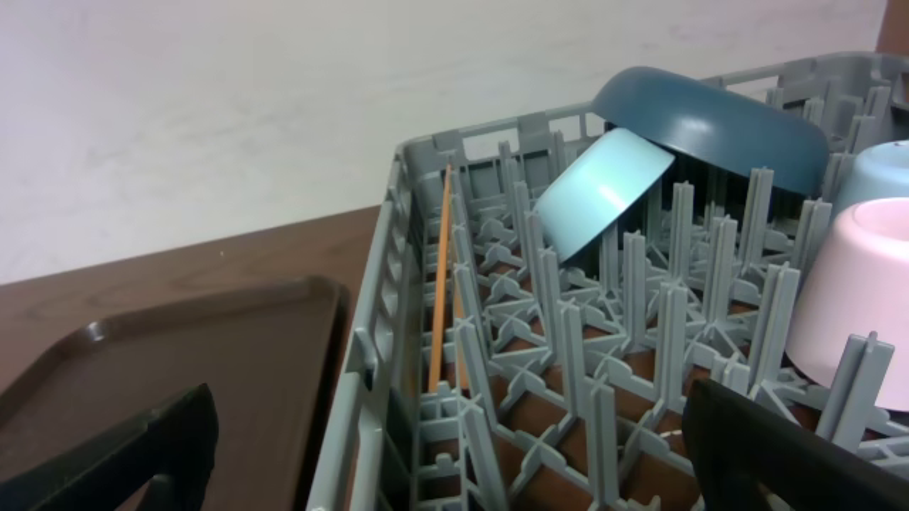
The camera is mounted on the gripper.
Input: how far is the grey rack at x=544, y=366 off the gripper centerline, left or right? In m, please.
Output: Probably 0.061 meters to the right.
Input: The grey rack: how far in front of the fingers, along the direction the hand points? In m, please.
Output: It's 0.176 meters.
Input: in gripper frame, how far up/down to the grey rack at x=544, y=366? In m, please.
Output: Move the gripper 0.124 meters down.
